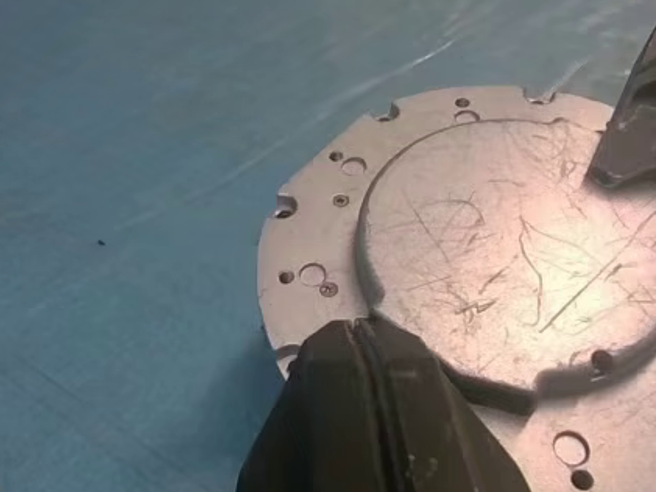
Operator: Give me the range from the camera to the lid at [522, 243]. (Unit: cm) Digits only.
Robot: 11.3
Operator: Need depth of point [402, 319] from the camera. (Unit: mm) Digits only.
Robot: 105
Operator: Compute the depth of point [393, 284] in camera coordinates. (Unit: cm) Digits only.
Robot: 10.9
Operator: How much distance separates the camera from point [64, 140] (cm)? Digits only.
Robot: 22.3
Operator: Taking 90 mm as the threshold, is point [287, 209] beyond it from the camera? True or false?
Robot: True.
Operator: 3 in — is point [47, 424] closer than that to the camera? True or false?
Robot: False.
